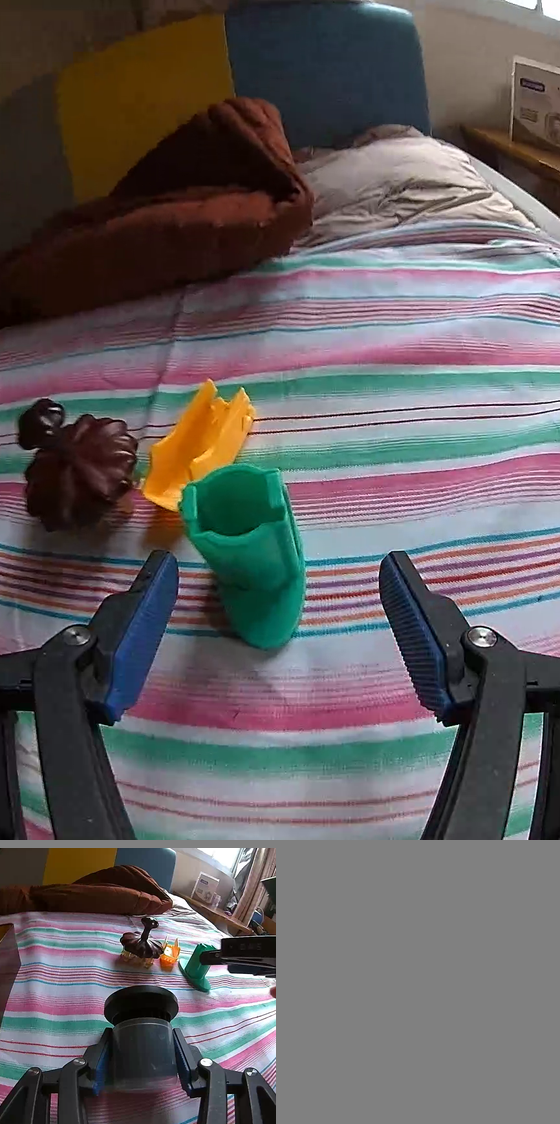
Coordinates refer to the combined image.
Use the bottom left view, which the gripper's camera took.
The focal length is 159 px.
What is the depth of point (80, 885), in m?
0.295
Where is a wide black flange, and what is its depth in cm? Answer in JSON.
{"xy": [141, 1003], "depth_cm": 9.9}
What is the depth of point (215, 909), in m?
0.995
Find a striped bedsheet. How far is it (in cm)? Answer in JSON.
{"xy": [63, 990], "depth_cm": 14.9}
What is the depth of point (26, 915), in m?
0.255
